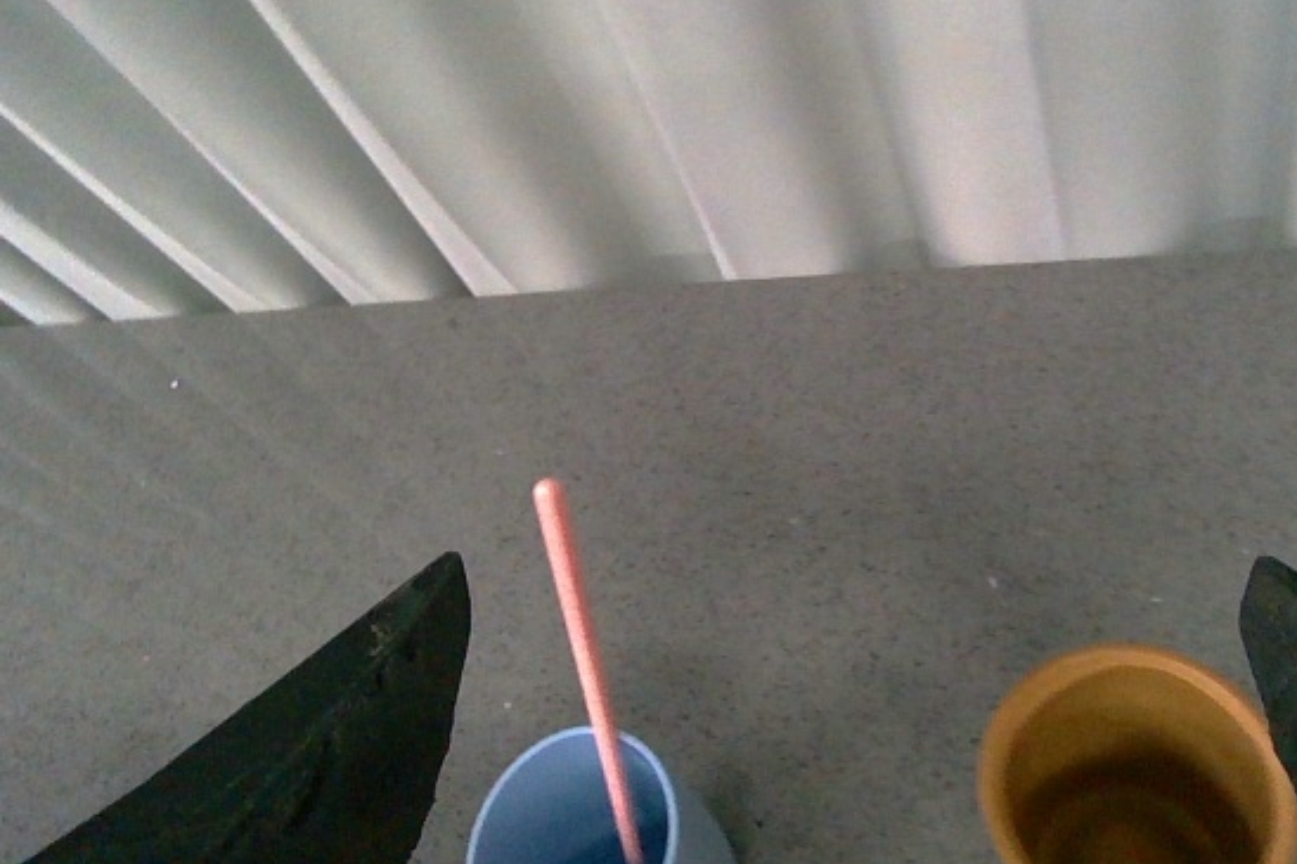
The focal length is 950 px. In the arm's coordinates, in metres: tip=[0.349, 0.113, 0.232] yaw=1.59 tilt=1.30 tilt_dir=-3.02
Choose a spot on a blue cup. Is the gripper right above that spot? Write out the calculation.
Blue cup: pixel (545, 848)
Spot straight below the gripper: below the image
Offset right in the image ~ -0.182 m
Offset up in the image ~ 0.061 m
Image right, in the arm's axes = (cos(yaw), sin(yaw)) = (cos(1.59), sin(1.59)) = (-0.019, 1.000)
Image up, in the arm's axes = (-sin(yaw), cos(yaw)) = (-1.000, -0.019)
Move = offset right * image right + offset up * image up = -0.182 * (-0.019, 1.000) + 0.061 * (-1.000, -0.019) = (-0.058, -0.183) m
Target = tip + move = (0.349, 0.113) + (-0.058, -0.183) = (0.291, -0.070) m
Distance to move = sqrt((-0.058)**2 + (-0.183)**2) = 0.192 m
Lined up (within 0.02 m)? 0.192 >= 0.02, so no
